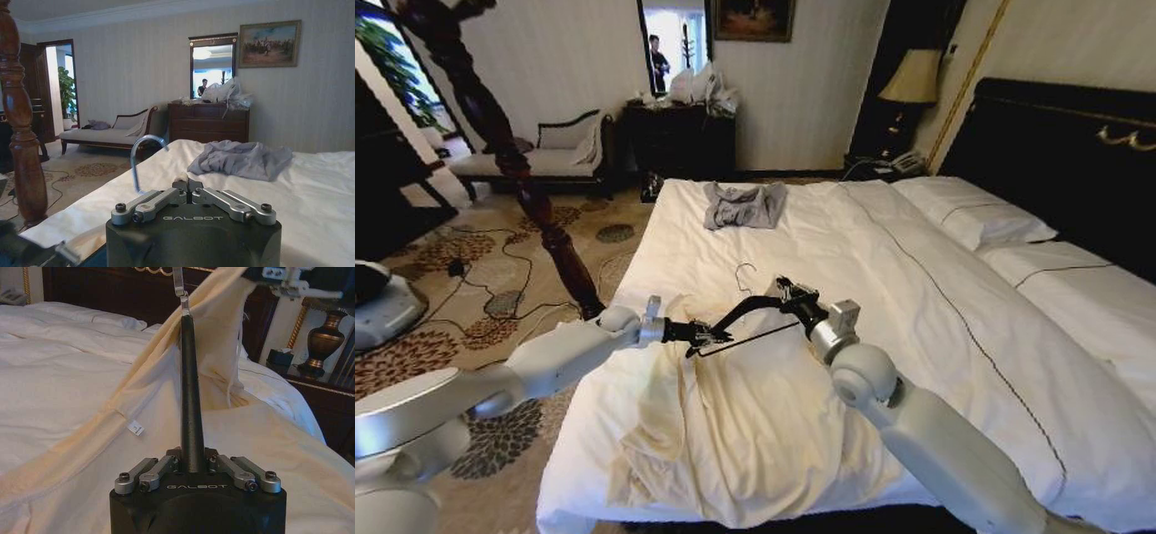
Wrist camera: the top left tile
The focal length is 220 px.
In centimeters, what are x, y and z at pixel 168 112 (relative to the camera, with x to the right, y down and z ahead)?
(-10.6, -35.7, 349.1)

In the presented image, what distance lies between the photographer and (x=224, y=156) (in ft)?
3.390

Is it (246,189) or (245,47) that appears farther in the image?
(245,47)

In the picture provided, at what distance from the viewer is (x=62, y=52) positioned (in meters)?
4.447

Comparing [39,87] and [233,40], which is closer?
[233,40]

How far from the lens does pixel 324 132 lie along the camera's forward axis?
3.079 meters

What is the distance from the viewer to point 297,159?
1.310 metres

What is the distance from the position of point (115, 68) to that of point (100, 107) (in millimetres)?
819

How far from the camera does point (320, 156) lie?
1.389 m

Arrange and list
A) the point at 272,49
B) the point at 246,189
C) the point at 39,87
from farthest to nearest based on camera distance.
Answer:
1. the point at 39,87
2. the point at 272,49
3. the point at 246,189

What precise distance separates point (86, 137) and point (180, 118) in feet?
5.261

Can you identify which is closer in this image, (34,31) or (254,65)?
(254,65)

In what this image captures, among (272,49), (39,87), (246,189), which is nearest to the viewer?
(246,189)

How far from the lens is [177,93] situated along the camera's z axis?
12.123ft

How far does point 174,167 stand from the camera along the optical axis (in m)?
1.141

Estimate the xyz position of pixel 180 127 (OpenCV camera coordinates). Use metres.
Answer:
(0.075, -0.116, 3.240)

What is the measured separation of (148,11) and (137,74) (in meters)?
1.054

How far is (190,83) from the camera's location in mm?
3558

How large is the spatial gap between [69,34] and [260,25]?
3493 mm

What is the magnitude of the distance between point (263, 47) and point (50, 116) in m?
4.279

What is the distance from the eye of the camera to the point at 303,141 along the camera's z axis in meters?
3.191

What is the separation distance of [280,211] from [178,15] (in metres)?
3.534

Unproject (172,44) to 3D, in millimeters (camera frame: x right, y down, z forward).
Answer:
(-36, -1492, 3586)
